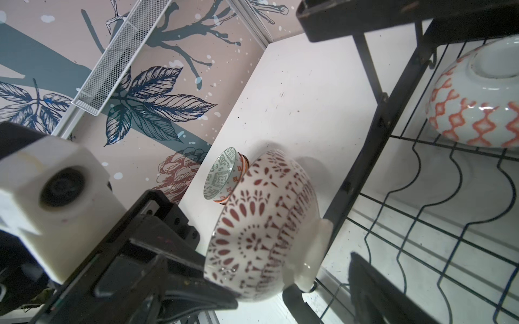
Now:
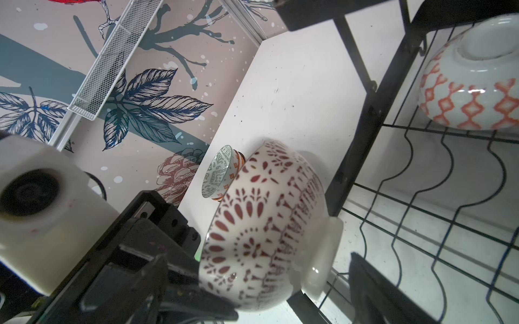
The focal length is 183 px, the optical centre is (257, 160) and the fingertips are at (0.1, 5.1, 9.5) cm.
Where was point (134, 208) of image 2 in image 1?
[140, 205]
